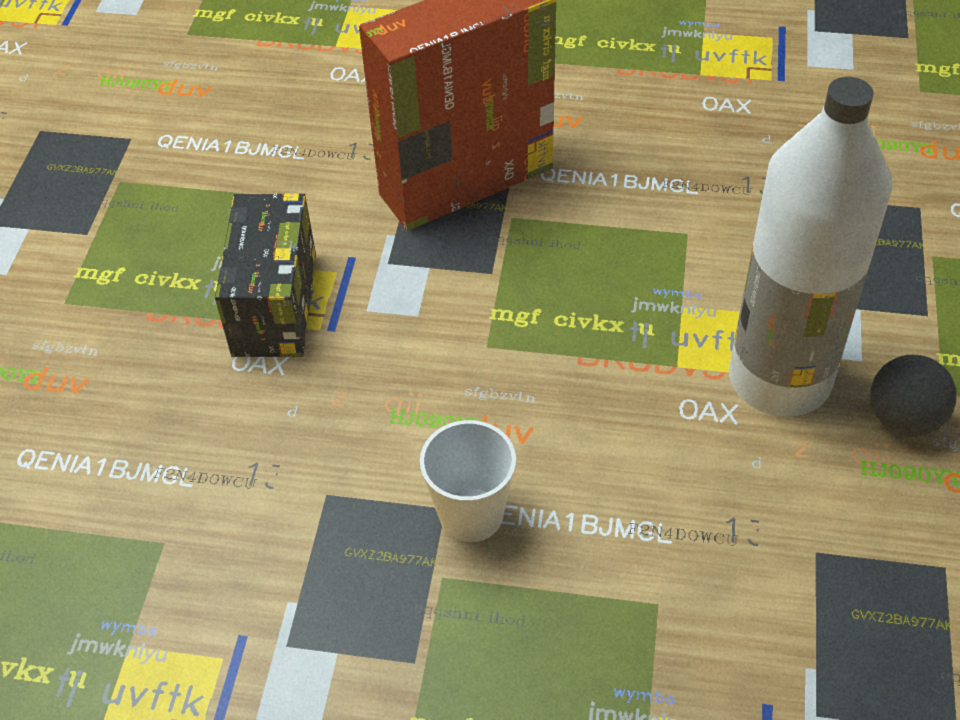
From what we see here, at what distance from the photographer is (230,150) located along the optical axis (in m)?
1.326

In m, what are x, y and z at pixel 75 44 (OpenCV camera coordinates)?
(-0.438, -0.341, 1.436)

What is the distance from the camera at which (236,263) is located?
3.678 feet

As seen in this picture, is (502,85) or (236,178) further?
(236,178)

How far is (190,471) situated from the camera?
1.088 meters

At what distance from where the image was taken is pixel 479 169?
1241mm

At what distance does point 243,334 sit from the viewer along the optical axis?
44.70 inches

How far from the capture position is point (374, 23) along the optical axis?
112.3 cm

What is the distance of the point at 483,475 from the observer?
41.39 inches

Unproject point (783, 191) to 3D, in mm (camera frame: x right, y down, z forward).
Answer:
(214, -119, 935)

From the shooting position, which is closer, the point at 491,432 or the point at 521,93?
the point at 491,432

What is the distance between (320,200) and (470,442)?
1.189ft

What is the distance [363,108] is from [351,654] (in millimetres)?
607

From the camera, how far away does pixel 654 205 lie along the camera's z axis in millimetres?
1262

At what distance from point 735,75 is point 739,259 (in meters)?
0.259

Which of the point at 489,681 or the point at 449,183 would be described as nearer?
the point at 489,681

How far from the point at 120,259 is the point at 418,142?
304 millimetres
